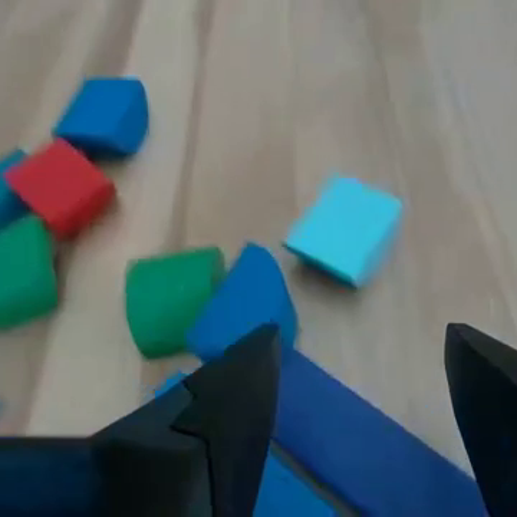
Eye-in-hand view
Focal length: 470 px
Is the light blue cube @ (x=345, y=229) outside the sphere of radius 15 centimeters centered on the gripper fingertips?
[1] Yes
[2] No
2
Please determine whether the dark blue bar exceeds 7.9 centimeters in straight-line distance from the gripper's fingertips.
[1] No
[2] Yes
1
